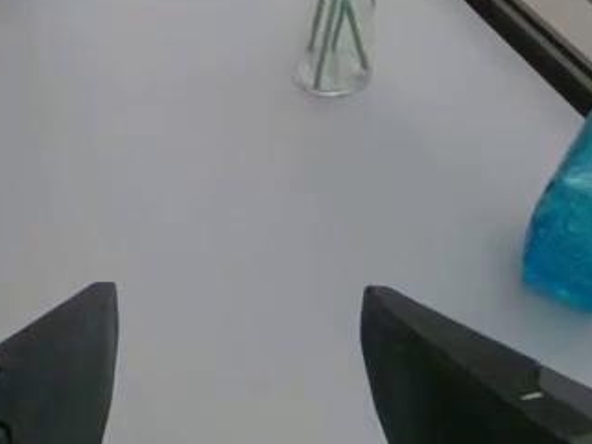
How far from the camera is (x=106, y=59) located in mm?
458

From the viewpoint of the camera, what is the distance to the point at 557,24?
1822 mm

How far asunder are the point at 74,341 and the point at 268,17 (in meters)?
0.45

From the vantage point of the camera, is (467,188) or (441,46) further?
(441,46)

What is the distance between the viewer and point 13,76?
444mm

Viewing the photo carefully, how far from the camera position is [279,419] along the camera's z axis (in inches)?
12.27

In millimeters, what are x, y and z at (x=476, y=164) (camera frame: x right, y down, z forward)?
(114, -38, 411)

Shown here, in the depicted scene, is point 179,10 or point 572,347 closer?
point 572,347

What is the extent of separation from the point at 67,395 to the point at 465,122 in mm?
398

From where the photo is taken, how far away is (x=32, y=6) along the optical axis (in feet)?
1.62

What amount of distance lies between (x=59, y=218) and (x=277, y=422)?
0.19 metres

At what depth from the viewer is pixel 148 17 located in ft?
1.60

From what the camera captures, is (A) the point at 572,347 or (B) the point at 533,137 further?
(B) the point at 533,137

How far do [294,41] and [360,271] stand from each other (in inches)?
8.20

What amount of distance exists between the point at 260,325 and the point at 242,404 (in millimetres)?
46

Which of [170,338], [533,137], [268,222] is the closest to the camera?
[170,338]

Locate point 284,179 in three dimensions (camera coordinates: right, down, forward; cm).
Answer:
(-0.9, -2.8, 39.9)

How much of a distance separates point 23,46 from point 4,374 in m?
0.47

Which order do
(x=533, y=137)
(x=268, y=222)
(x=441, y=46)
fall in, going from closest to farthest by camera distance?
1. (x=268, y=222)
2. (x=533, y=137)
3. (x=441, y=46)

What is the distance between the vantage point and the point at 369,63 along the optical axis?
1.460 ft

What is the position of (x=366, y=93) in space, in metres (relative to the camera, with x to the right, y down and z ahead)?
(0.049, -0.094, 0.445)

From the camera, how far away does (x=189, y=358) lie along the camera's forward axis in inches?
12.82

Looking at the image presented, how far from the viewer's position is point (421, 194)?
1.301 ft
